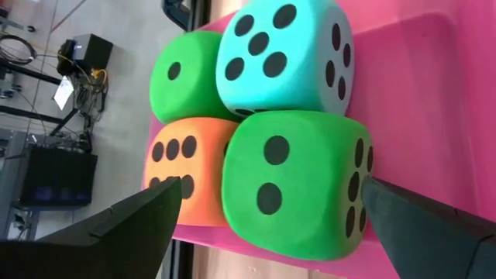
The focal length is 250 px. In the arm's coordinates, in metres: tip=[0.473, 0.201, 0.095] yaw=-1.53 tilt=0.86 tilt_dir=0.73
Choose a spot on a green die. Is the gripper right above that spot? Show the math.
Green die: at (298, 162)
Going straight down, the gripper lands at: (299, 189)
Error right in the picture: about 0.001 m
Error up in the picture: about 0.014 m
Picture right, in the arm's axes = (cos(yaw), sin(yaw)) = (cos(-1.53), sin(-1.53)) = (0.041, -0.999)
Picture up, in the arm's axes = (-sin(yaw), cos(yaw)) = (0.999, 0.041)
Move = error right * picture right + error up * picture up = 0.001 * (0.041, -0.999) + 0.014 * (0.999, 0.041) = (0.014, 0.000) m
Goal = tip + move = (0.473, 0.201) + (0.014, 0.000) = (0.487, 0.201) m
Distance to move = sqrt(0.014^2 + 0.000^2) = 0.014 m
Lined up (within 0.02 m)? 0.014 < 0.02, so yes
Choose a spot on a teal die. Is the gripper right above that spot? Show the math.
Teal die: at (284, 69)
Going straight down, the gripper lands at: (299, 189)
Error right in the picture: about -0.004 m
Error up in the picture: about 0.070 m
Picture right, in the arm's axes = (cos(yaw), sin(yaw)) = (cos(-1.53), sin(-1.53)) = (0.041, -0.999)
Picture up, in the arm's axes = (-sin(yaw), cos(yaw)) = (0.999, 0.041)
Move = error right * picture right + error up * picture up = -0.004 * (0.041, -0.999) + 0.070 * (0.999, 0.041) = (0.070, 0.007) m
Goal = tip + move = (0.473, 0.201) + (0.070, 0.007) = (0.543, 0.208) m
Distance to move = sqrt(0.070^2 + 0.007^2) = 0.070 m
Lined up (within 0.02 m)? 0.070 >= 0.02, so no
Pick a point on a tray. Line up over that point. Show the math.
Tray: at (422, 104)
Going straight down, the gripper lands at: (299, 189)
Error right in the picture: about 0.059 m
Error up in the picture: about 0.061 m
Picture right, in the arm's axes = (cos(yaw), sin(yaw)) = (cos(-1.53), sin(-1.53)) = (0.041, -0.999)
Picture up, in the arm's axes = (-sin(yaw), cos(yaw)) = (0.999, 0.041)
Move = error right * picture right + error up * picture up = 0.059 * (0.041, -0.999) + 0.061 * (0.999, 0.041) = (0.063, -0.056) m
Goal = tip + move = (0.473, 0.201) + (0.063, -0.056) = (0.536, 0.145) m
Distance to move = sqrt(0.063^2 + (-0.056)^2) = 0.084 m
Already lined up (within 0.02 m)? 0.084 >= 0.02, so no
